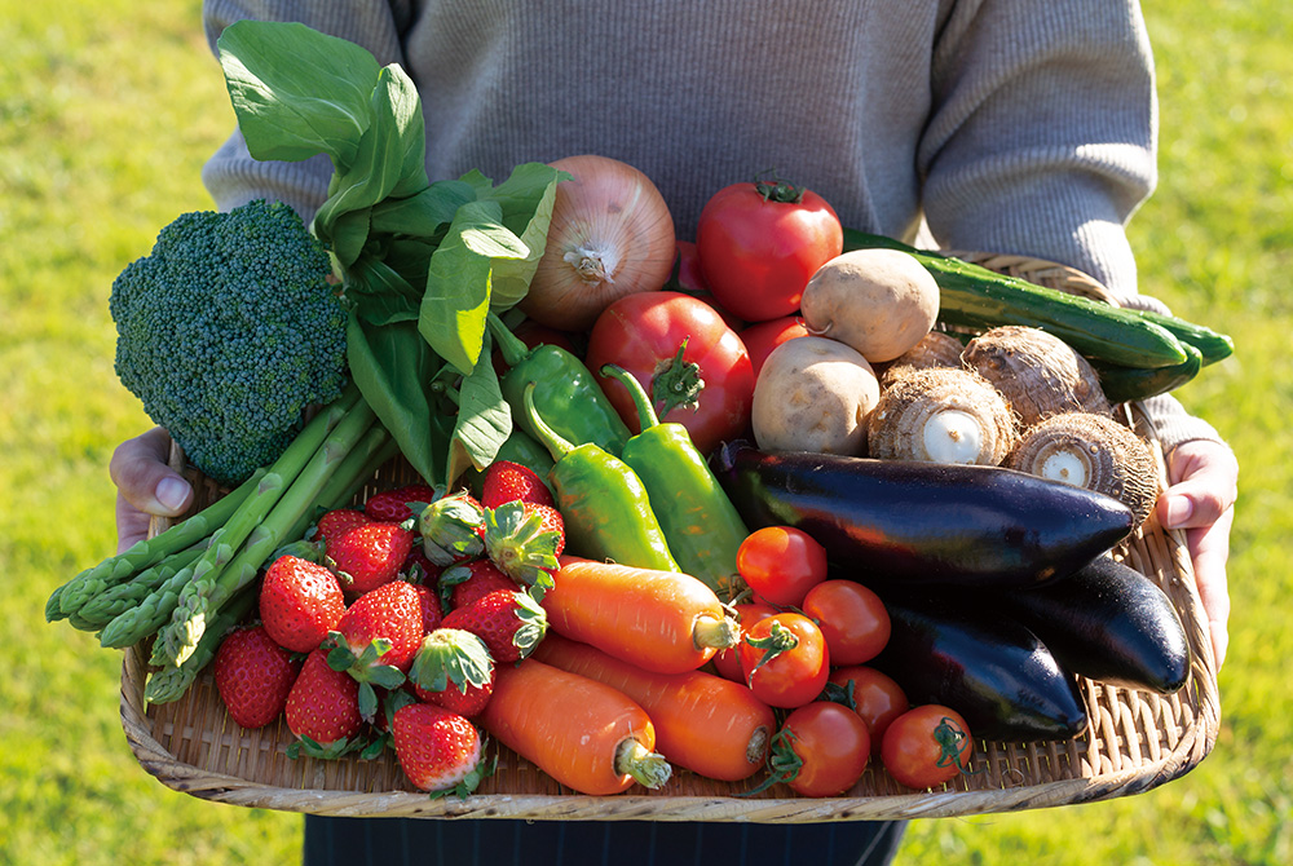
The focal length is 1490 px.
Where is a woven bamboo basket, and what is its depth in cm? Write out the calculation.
Position in the image: (516, 789)
Opposite edges: (151, 773), (1214, 688)
Apparent span = sqrt((1214 - 151)^2 + (773 - 688)^2) = 1066 px
Real span: about 41.7 cm
Distance = focal length * real span / apparent span = 1490 * 41.7 / 1066 = 58.3 cm
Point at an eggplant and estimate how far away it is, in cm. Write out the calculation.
Position in the image: (925, 516)
Opposite edges: (723, 485), (1126, 535)
Apparent span = sqrt((1126 - 723)^2 + (535 - 485)^2) = 406 px
Real span: about 16.5 cm
Distance = focal length * real span / apparent span = 1490 * 16.5 / 406 = 60.6 cm
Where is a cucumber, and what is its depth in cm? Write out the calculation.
Position in the image: (1038, 309)
Opposite edges: (844, 244), (1188, 358)
Apparent span = sqrt((1188 - 844)^2 + (358 - 244)^2) = 362 px
Real span: about 17.4 cm
Distance = focal length * real span / apparent span = 1490 * 17.4 / 362 = 71.6 cm
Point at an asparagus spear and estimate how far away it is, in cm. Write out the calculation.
Position in the image: (264, 535)
Opposite edges: (153, 659), (373, 411)
Apparent span = sqrt((373 - 153)^2 + (659 - 411)^2) = 332 px
Real span: about 13.6 cm
Distance = focal length * real span / apparent span = 1490 * 13.6 / 332 = 61.0 cm
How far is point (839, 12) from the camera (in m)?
0.712
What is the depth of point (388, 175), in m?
0.643
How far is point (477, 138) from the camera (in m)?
0.762
